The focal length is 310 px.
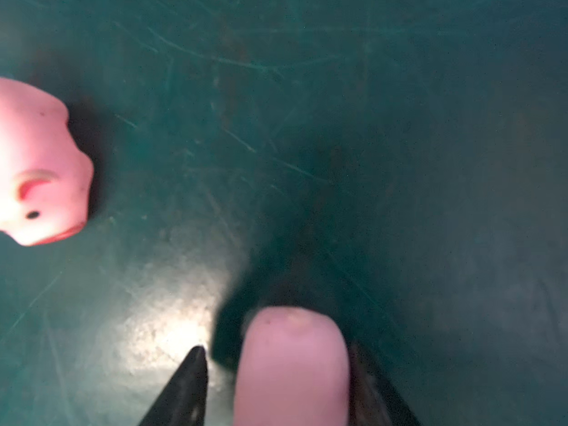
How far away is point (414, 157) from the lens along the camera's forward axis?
9.0 cm

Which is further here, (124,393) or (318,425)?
(124,393)

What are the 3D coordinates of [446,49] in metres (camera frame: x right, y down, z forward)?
(0.046, -0.043, 0.085)

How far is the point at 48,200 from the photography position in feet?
0.271

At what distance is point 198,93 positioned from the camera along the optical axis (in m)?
0.093

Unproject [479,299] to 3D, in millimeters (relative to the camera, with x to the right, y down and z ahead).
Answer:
(57, 23, 95)

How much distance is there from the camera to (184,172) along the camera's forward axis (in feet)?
0.318

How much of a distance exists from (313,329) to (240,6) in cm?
9.1

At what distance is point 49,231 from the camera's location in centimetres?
8.7

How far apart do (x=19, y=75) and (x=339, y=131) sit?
0.109 m

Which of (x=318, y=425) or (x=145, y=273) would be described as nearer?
(x=318, y=425)

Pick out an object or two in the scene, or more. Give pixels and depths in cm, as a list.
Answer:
- pig (291, 388): 8.3 cm

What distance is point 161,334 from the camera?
10.6cm

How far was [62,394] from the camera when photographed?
114mm

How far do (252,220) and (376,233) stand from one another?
3.8cm

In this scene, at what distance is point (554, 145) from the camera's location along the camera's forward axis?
3.41 inches

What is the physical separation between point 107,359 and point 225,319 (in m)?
0.046
